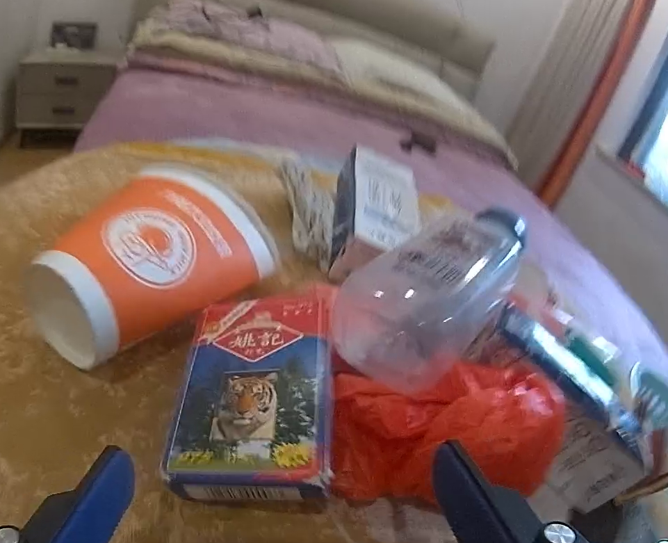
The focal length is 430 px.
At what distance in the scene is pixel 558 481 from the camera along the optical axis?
0.21 meters

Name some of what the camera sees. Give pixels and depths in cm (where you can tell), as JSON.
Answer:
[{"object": "blue tiger-print box", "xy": [251, 403], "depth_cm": 15.1}, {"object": "small white carton", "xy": [377, 208], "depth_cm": 28.8}, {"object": "orange paper cup", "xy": [147, 264], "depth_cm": 16.8}, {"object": "clear bottle", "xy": [425, 306]}, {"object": "red plastic bag", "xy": [432, 424], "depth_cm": 16.2}]

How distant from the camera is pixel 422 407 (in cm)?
16.9

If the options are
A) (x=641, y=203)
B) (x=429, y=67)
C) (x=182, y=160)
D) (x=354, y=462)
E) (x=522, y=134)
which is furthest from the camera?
(x=522, y=134)

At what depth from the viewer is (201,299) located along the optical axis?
19.0cm

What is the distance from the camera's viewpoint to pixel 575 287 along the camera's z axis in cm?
107.9

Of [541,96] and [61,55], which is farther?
[541,96]

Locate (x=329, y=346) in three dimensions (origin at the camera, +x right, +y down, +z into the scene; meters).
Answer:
(-0.002, 0.031, 0.175)

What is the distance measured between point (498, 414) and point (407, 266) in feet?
0.25

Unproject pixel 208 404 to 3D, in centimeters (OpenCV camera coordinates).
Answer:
(-4.7, 5.0, 15.1)

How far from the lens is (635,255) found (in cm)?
180.2

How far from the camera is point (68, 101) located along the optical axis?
1.53 meters

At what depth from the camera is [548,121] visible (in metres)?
2.26

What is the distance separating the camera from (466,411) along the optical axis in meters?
0.16

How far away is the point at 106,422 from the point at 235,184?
0.21 m

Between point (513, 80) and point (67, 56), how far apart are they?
2.52m

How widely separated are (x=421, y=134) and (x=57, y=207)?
5.302 feet

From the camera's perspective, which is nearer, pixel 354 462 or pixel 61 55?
pixel 354 462
